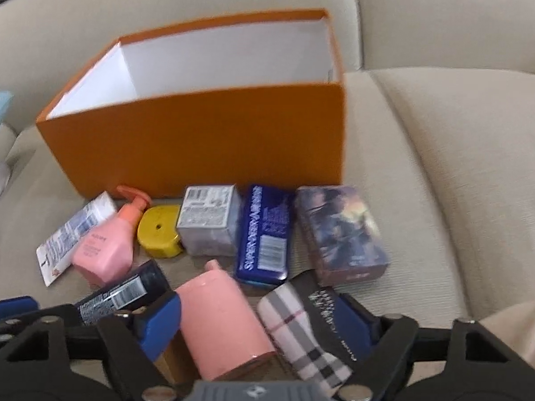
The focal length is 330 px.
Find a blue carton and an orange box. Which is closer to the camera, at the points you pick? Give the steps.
Blue carton: pixel (265, 229), depth ≈ 28.3 cm
Orange box: pixel (240, 99), depth ≈ 23.6 cm
Depths: 23.6 < 28.3
Closer to the camera: orange box
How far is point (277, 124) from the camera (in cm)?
25.3
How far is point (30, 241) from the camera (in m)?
0.344
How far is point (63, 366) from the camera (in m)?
0.060
